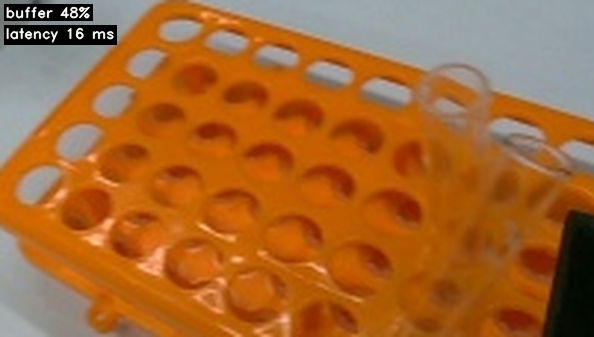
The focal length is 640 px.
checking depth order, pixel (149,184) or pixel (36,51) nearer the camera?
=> Pixel (149,184)
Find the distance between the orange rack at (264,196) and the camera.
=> 8.3 inches
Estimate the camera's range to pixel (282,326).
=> 7.2 inches
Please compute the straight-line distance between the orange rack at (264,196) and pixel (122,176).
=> 2.1 inches
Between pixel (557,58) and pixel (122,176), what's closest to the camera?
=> Pixel (122,176)
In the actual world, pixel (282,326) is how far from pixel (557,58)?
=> 7.7 inches
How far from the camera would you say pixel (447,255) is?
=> 7.7 inches
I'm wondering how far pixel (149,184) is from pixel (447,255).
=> 3.8 inches
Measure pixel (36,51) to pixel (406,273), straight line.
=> 9.4 inches
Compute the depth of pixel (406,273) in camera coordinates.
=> 7.6 inches
